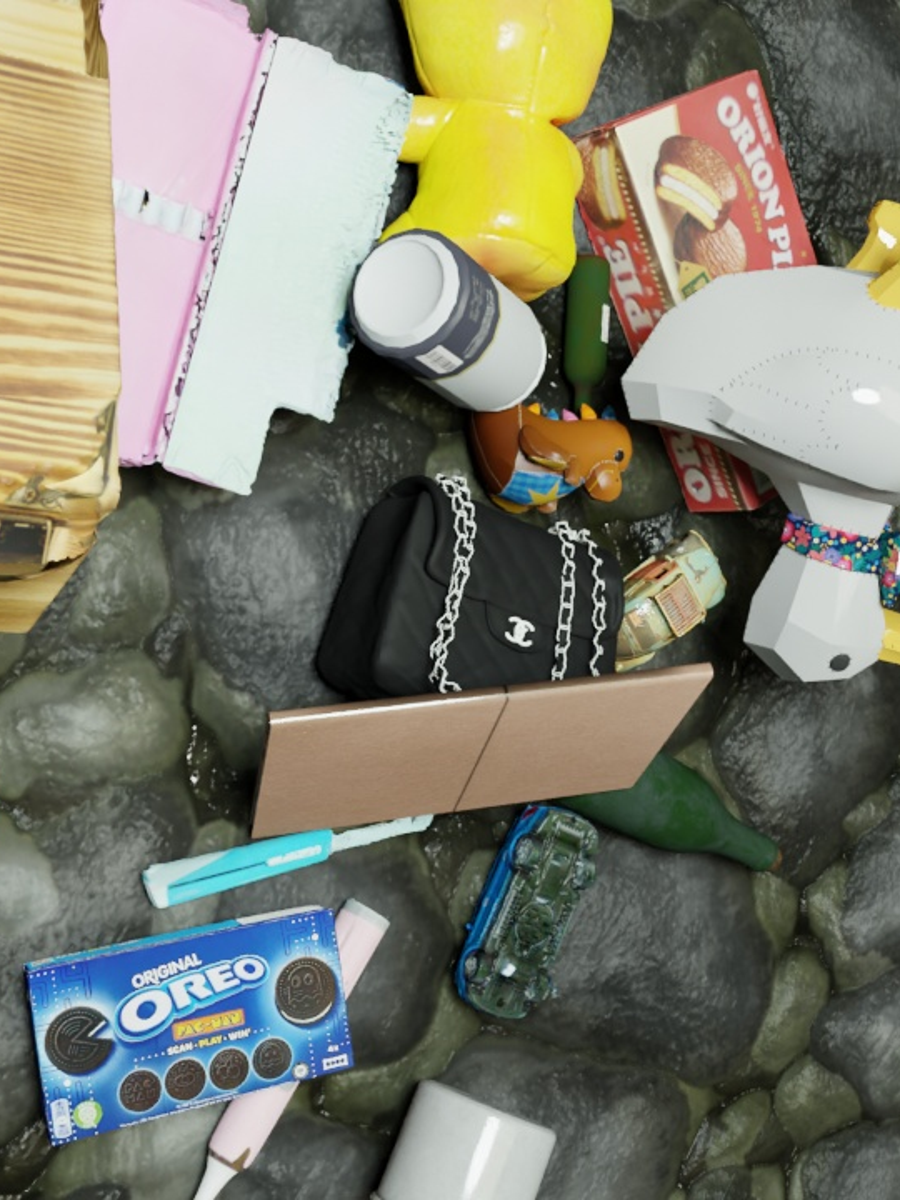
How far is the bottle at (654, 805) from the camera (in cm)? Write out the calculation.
Opposite edges: (581, 794), (768, 870)
True size ~ 12.0 cm
Size in the image = sqrt((768 - 581)**2 + (870 - 794)**2) = 202 px
Focal length ~ 1530 px
Depth = focal length * true size / size in the image = 1530 * 12.0 / 202 = 90.9 cm
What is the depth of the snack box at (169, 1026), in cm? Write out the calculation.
Opposite edges: (35, 1055), (344, 988)
True size ~ 15.4 cm
Size in the image = sqrt((344 - 35)**2 + (1055 - 988)**2) = 316 px
Depth = focal length * true size / size in the image = 1530 * 15.4 / 316 = 74.6 cm
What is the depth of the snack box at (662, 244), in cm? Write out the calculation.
Opposite edges: (646, 108), (768, 497)
True size ~ 24.3 cm
Size in the image = sqrt((768 - 646)**2 + (497 - 108)**2) = 408 px
Depth = focal length * true size / size in the image = 1530 * 24.3 / 408 = 91.1 cm
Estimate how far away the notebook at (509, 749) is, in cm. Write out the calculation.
Opposite edges: (259, 769), (684, 717)
True size ~ 21.1 cm
Size in the image = sqrt((684 - 259)**2 + (769 - 717)**2) = 428 px
Depth = focal length * true size / size in the image = 1530 * 21.1 / 428 = 75.4 cm
